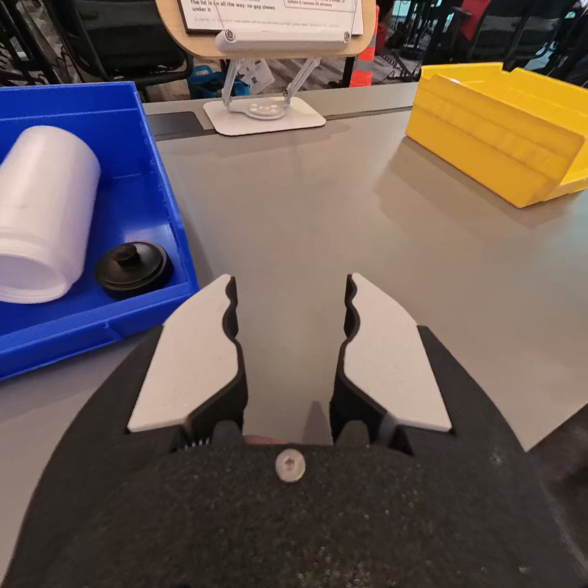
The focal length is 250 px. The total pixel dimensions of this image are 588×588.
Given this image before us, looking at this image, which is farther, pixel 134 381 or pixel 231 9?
pixel 231 9

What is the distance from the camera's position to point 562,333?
9.59 inches

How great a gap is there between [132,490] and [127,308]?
158 mm

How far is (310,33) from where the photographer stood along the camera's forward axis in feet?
1.197

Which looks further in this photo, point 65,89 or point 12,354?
point 65,89

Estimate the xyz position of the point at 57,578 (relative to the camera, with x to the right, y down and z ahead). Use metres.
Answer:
(-0.035, 0.042, 0.037)

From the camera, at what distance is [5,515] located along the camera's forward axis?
14.5cm

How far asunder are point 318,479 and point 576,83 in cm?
241.2

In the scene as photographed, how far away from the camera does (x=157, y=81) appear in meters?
1.343

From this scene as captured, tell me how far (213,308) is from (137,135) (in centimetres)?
35.4

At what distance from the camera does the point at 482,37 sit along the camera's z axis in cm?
204.2

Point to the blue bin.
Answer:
[152,159]

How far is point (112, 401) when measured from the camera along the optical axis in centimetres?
6.5

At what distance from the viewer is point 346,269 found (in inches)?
10.84

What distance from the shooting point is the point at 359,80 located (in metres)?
1.693

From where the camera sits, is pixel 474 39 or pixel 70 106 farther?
pixel 474 39

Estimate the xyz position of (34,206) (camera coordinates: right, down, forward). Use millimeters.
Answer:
(-215, -72, 205)

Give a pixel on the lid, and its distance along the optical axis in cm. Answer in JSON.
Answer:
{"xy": [132, 265], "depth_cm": 23.1}

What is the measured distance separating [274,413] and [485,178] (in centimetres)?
47.0
